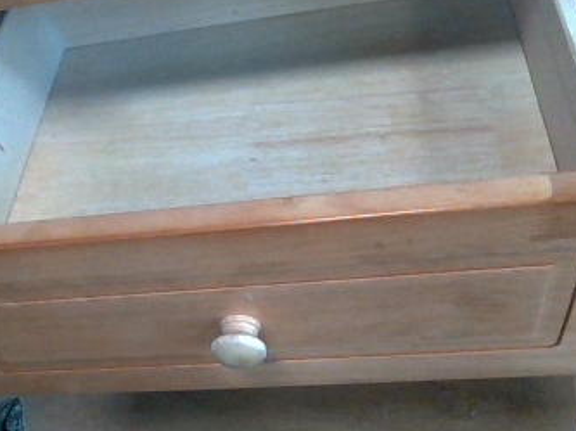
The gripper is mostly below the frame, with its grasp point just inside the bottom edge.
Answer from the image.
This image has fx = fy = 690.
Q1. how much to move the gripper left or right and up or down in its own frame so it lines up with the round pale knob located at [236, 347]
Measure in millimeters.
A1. 10 millimeters to the left, 117 millimeters down

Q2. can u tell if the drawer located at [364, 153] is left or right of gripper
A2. right

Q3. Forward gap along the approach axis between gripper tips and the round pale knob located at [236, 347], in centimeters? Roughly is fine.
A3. 17 centimeters

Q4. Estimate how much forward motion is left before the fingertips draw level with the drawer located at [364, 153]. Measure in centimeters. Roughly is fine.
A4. 32 centimeters

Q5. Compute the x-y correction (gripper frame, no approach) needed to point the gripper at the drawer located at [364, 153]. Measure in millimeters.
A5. 66 millimeters to the right, 83 millimeters down

